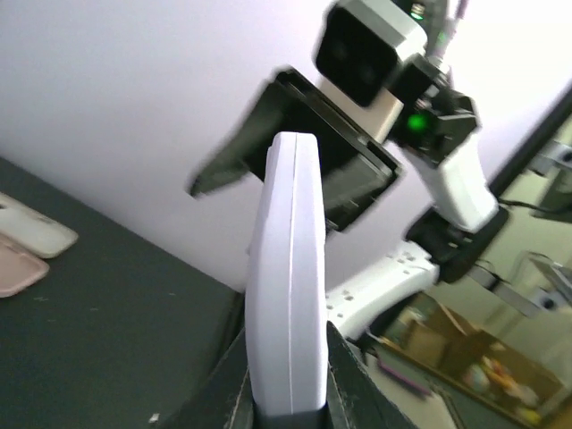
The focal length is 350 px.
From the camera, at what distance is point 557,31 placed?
615 mm

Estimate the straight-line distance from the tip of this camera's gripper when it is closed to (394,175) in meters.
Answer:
0.14

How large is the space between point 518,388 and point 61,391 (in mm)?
3517

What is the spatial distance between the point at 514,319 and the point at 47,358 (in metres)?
3.12

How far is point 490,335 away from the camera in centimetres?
272.2

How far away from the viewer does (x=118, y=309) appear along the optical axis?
1.642 ft

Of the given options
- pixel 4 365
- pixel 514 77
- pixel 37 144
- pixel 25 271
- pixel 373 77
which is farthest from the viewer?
pixel 37 144

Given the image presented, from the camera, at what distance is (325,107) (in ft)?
0.69

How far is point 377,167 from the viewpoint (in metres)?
0.20

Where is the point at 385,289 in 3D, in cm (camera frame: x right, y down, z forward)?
(12.7, 9.3, 45.4)

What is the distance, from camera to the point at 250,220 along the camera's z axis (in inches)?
29.74

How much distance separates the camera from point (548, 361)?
109.32 inches

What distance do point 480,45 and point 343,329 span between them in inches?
22.05

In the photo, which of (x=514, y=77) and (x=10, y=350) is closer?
(x=10, y=350)

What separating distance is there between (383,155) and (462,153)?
18.2 centimetres

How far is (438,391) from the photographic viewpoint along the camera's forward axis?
0.85 meters

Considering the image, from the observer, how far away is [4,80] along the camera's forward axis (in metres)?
0.68

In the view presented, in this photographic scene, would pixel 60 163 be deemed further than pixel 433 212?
Yes

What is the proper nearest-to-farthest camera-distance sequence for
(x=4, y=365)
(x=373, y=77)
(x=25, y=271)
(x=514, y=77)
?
1. (x=373, y=77)
2. (x=4, y=365)
3. (x=25, y=271)
4. (x=514, y=77)

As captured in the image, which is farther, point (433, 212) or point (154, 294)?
point (154, 294)

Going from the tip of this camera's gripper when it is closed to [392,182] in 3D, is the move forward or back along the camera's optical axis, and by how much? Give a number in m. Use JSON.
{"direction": "forward", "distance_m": 0.116}

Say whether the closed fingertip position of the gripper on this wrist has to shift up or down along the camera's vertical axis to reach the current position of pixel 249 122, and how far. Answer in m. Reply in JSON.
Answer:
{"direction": "up", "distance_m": 0.084}

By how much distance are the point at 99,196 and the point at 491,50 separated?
0.82 metres

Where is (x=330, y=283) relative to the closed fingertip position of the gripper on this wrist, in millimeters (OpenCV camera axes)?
(96, 116, 690)

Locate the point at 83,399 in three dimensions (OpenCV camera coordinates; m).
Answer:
(-0.218, 0.195, 0.371)

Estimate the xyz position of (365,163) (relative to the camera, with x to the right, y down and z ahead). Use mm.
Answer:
(44, -30, 196)

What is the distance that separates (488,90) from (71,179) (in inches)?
33.44
